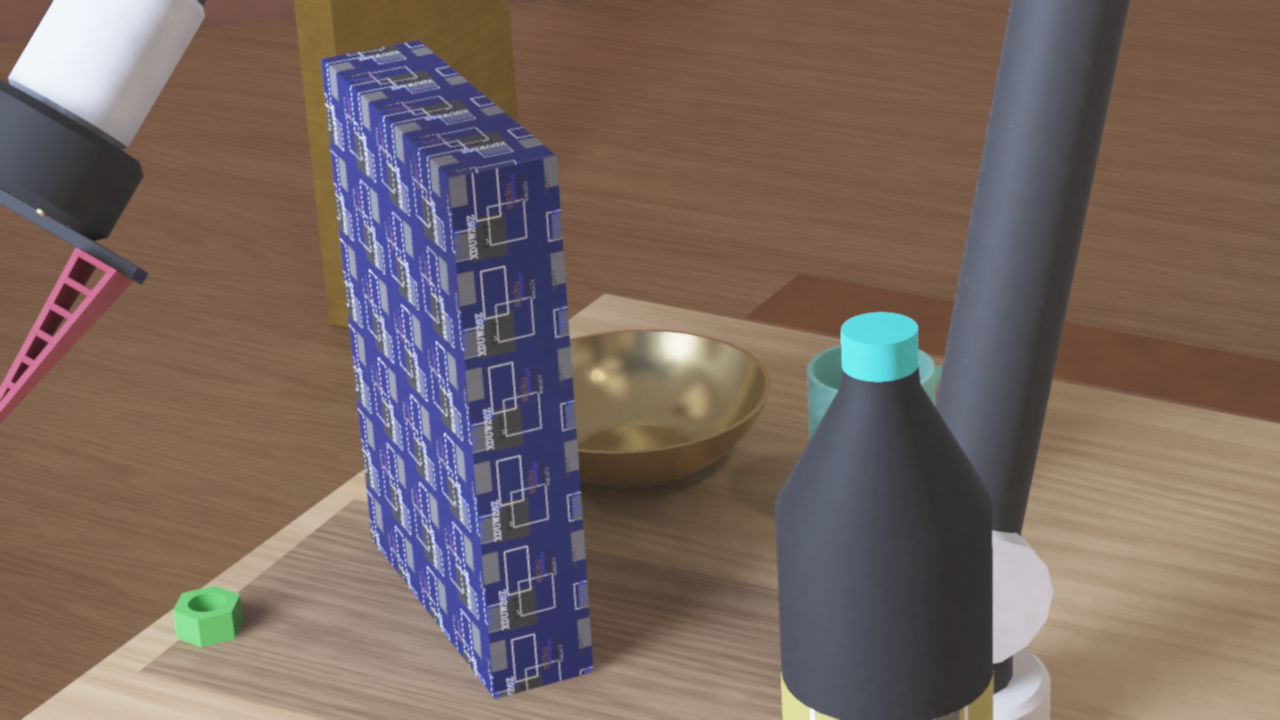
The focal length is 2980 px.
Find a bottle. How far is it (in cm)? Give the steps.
Pixel: (884, 550)
Opposite edges: (775, 517), (992, 516)
Apparent size = √((992 − 775)² + (517 − 516)²) = 217 px
True size ≈ 8.7 cm
Distance from the camera = focal length × true size / apparent size = 2980 × 8.7 / 217 = 119.5 cm
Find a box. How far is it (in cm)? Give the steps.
Pixel: (462, 360)
Opposite edges: (432, 52), (501, 696)
Apparent size = √((501 − 432)² + (696 − 52)²) = 648 px
True size ≈ 33.5 cm
Distance from the camera = focal length × true size / apparent size = 2980 × 33.5 / 648 = 154.1 cm
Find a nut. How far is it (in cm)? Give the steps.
Pixel: (208, 616)
Opposite edges: (175, 624), (241, 608)
Apparent size = √((241 − 175)² + (624 − 608)²) = 68 px
True size ≈ 3.6 cm
Distance from the camera = focal length × true size / apparent size = 2980 × 3.6 / 68 = 157.8 cm
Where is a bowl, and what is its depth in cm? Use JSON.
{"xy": [660, 404], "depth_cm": 180.4}
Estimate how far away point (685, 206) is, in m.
4.201
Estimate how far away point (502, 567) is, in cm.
149.5
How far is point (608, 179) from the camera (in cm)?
430.9
